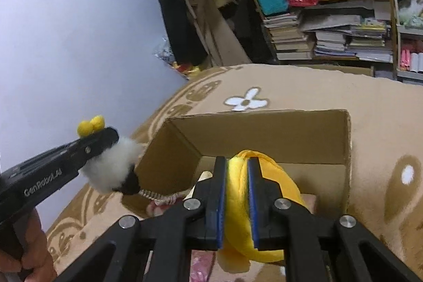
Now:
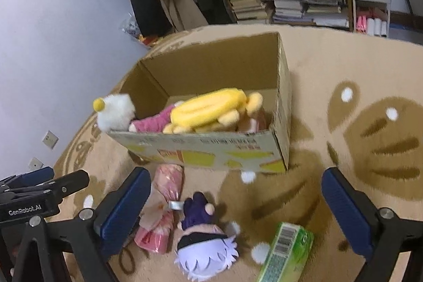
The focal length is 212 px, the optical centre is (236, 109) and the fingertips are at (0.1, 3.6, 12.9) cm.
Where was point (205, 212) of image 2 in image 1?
out of view
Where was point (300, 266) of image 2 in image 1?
out of view
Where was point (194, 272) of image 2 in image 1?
out of view
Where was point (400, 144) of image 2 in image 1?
out of view
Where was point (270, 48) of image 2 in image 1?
[337, 128]
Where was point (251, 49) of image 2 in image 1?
[312, 124]
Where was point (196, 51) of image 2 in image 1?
[242, 119]
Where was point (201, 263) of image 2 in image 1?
out of view
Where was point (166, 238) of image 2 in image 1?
out of view
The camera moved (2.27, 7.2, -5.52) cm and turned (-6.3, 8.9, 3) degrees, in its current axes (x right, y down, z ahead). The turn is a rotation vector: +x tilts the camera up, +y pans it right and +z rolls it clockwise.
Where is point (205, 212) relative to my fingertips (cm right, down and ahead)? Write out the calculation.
In image 1: out of view, so can't triangulate
Depth by eye ≈ 22.3 cm
Right of the camera ≈ -3.6 cm
Down from the camera ≈ 12.0 cm
Offset = (right, down, depth) − fingertips = (-3.6, 12.0, 22.3) − (0.1, 3.6, 12.9) = (-3.7, 8.4, 9.4) cm
Between the fingers? no
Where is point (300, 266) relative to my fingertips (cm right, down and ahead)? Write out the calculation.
In image 1: out of view, so can't triangulate
Depth by eye ≈ 15.7 cm
Right of the camera ≈ 6.3 cm
Down from the camera ≈ 15.3 cm
Offset = (right, down, depth) − fingertips = (6.3, 15.3, 15.7) − (0.1, 3.6, 12.9) = (6.2, 11.7, 2.8) cm
Between the fingers? no
